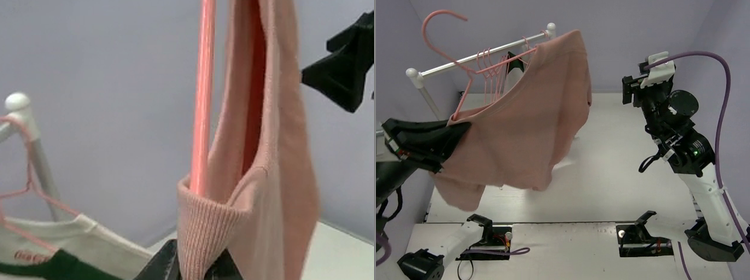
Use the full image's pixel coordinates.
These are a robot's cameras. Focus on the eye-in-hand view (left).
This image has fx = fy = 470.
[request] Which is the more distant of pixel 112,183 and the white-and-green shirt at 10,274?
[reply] pixel 112,183
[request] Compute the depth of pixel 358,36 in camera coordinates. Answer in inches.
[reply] 16.8 inches
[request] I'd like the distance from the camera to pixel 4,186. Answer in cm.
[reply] 84.7 centimeters
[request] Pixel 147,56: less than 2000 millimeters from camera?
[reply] yes
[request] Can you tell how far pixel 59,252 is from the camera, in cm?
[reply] 58.0 centimeters
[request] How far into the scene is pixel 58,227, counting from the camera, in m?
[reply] 0.658 meters
